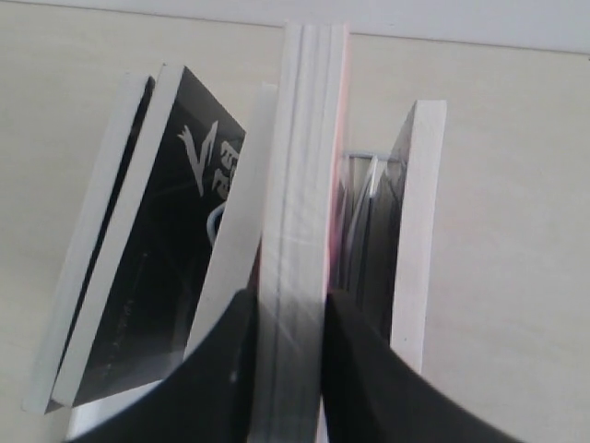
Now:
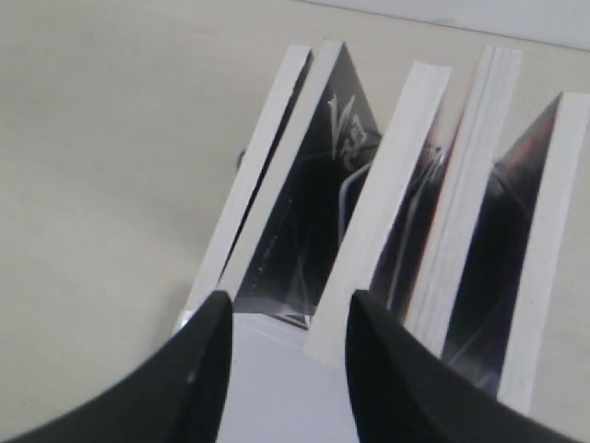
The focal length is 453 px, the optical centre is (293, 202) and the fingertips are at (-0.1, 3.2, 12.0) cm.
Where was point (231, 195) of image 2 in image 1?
[67, 261]
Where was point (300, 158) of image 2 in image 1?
[147, 200]
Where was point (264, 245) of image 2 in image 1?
[112, 319]
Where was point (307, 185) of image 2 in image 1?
[167, 230]
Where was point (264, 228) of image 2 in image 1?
[106, 301]
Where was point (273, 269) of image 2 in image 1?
[140, 332]
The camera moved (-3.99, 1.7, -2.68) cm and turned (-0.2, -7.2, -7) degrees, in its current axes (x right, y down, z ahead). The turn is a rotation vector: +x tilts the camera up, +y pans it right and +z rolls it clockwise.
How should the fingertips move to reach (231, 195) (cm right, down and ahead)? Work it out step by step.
In image 1: (67, 261)
Lens distortion: small
Without the rotation = (67, 261) rotated by (0.2, 7.2, 7) degrees = (129, 233)
Parallax in x = 129 - 231 = -102 px
Pixels from centre = 129 - 293 = -164 px
Depth = (focal length * move right - pixels from centre * move ahead) / parallax = (453 * (-3.99) - (-164) * (-2.68)) / (-102) = (-1807.47 - 439.52) / (-102) = -2246.99 / (-102) = 22.0 cm
Right of the camera = (x - centre x) * depth / focal length = (231 - 293) * 22.0 / 453 = -3.0 cm
Down from the camera = (y - centre y) * depth / focal length = (195 - 202) * 22.0 / 453 = -0.3 cm
Offset = (right, down, depth) - fingertips = (-3.0, -0.3, 22.0) - (-0.1, 3.2, 12.0) = (-2.9, -3.5, 10.0) cm
If I closed now, would that point be between the fingertips? no
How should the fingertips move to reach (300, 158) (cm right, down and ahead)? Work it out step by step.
In image 1: (147, 200)
Lens distortion: small
Without the rotation = (147, 200) rotated by (0.2, 7.2, 7) degrees = (209, 185)
Parallax in x = 209 - 300 = -91 px
Pixels from centre = 209 - 293 = -84 px
Depth = (focal length * move right - pixels from centre * move ahead) / parallax = (453 * (-3.99) - (-84) * (-2.68)) / (-91) = (-1807.47 - 225.12) / (-91) = -2032.59 / (-91) = 22.3 cm
Right of the camera = (x - centre x) * depth / focal length = (300 - 293) * 22.3 / 453 = 0.3 cm
Down from the camera = (y - centre y) * depth / focal length = (158 - 202) * 22.3 / 453 = -2.2 cm
Offset = (right, down, depth) - fingertips = (0.3, -2.2, 22.3) - (-0.1, 3.2, 12.0) = (0.4, -5.4, 10.3) cm
If I closed now, would that point be between the fingertips? no
